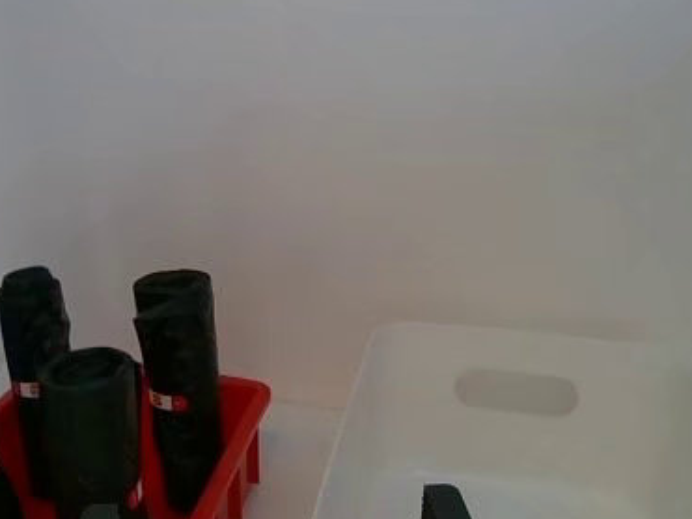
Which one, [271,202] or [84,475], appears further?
[271,202]

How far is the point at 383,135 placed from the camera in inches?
20.81

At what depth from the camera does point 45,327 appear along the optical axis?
429 millimetres

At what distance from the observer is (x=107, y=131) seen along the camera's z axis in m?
0.563

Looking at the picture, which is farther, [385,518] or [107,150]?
[107,150]

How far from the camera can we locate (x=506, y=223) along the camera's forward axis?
536 millimetres

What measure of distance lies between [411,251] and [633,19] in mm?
205

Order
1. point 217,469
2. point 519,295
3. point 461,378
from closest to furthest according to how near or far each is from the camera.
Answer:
point 217,469, point 461,378, point 519,295

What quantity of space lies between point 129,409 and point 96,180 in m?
0.295

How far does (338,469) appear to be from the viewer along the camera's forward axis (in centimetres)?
36.4

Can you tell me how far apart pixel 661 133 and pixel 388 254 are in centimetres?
19.5

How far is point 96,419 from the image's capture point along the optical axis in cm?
32.0

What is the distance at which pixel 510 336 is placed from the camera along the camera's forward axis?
1.635 ft

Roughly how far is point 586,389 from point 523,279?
0.307 ft

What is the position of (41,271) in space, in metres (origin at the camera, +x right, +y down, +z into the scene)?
(-0.190, 0.007, 0.441)

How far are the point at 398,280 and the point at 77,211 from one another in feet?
0.883

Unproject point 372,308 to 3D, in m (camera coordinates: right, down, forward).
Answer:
(0.019, 0.039, 0.580)

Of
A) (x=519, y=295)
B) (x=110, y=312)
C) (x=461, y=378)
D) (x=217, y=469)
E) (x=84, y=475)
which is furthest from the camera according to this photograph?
(x=110, y=312)

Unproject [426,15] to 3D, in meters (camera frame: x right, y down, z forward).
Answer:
(0.051, -0.159, 0.495)

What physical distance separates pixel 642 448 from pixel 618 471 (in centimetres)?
2.4

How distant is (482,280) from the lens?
1.823 ft

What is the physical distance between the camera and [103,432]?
12.75 inches

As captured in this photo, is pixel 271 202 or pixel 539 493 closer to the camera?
pixel 539 493
